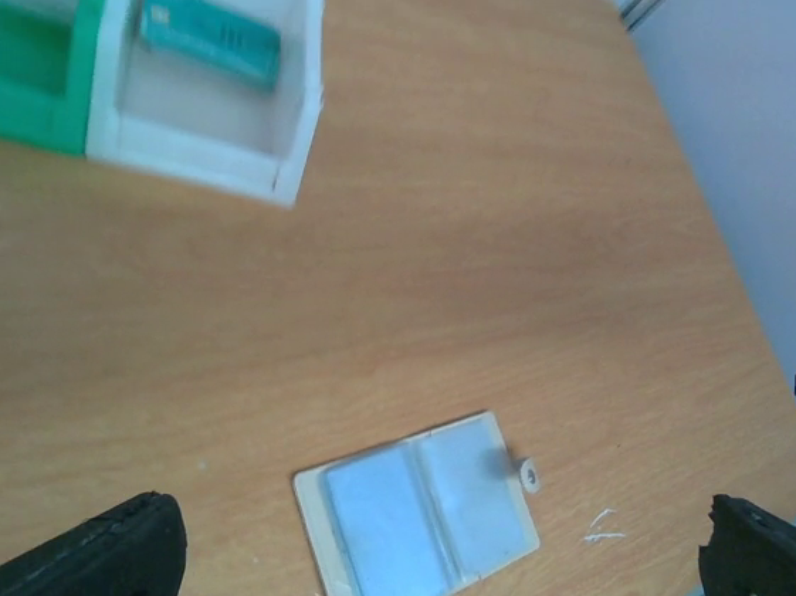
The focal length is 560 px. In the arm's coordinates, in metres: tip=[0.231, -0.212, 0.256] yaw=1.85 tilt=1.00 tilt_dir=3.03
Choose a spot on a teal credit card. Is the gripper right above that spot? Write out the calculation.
Teal credit card: at (182, 23)
Where the gripper would land: (196, 564)
Gap right in the image ~ -0.080 m
Gap up in the image ~ 0.348 m
Image right, in the arm's axes = (cos(yaw), sin(yaw)) = (cos(1.85), sin(1.85)) = (-0.276, 0.961)
Image up, in the arm's axes = (-sin(yaw), cos(yaw)) = (-0.961, -0.276)
Move = gap right * image right + gap up * image up = -0.080 * (-0.276, 0.961) + 0.348 * (-0.961, -0.276) = (-0.312, -0.173) m
Target = tip + move = (0.231, -0.212) + (-0.312, -0.173) = (-0.081, -0.385) m
Distance to move = sqrt((-0.312)**2 + (-0.173)**2) = 0.357 m
Lined up (within 0.02 m)? 0.357 >= 0.02, so no
